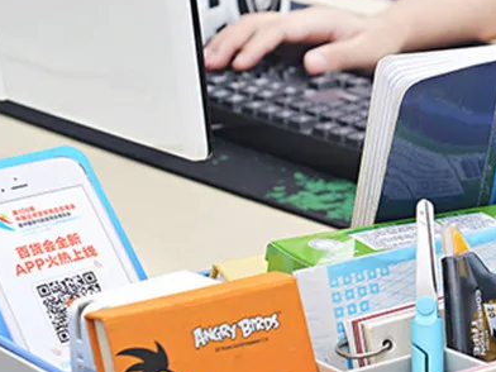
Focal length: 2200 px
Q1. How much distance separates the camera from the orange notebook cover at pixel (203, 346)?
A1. approximately 86.6 centimeters

